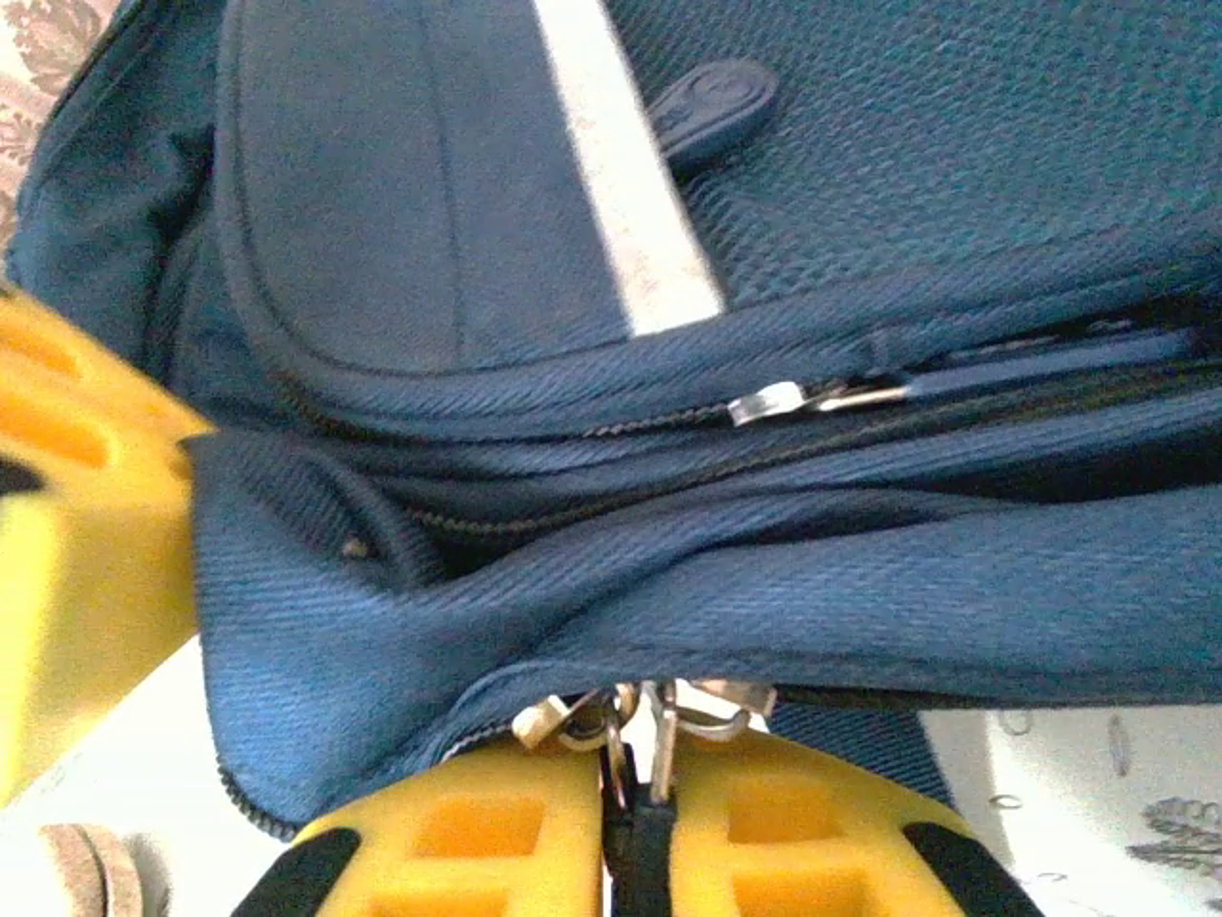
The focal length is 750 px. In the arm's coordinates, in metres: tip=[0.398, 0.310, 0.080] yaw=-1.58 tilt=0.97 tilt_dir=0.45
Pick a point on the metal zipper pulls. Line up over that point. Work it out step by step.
Metal zipper pulls: pixel (669, 709)
Going straight down, the gripper lands at: (626, 742)
Gap right in the image: about 0.016 m
Gap up in the image: about 0.002 m
Image right, in the arm's axes = (cos(yaw), sin(yaw)) = (cos(-1.58), sin(-1.58)) = (-0.009, -1.000)
Image up, in the arm's axes = (-sin(yaw), cos(yaw)) = (1.000, -0.009)
Move = gap right * image right + gap up * image up = 0.016 * (-0.009, -1.000) + 0.002 * (1.000, -0.009) = (0.002, -0.016) m
Target = tip + move = (0.398, 0.310) + (0.002, -0.016) = (0.400, 0.294) m
Distance to move = sqrt(0.002^2 + (-0.016)^2) = 0.016 m
Lined up already (within 0.02 m)? 0.016 < 0.02, so yes
